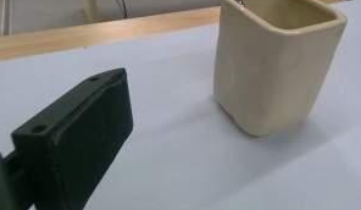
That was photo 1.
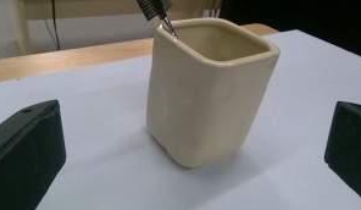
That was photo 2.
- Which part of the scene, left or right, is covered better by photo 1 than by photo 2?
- left
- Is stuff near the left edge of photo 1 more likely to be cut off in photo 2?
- yes
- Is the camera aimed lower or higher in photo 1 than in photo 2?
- lower
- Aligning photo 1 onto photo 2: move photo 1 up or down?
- down
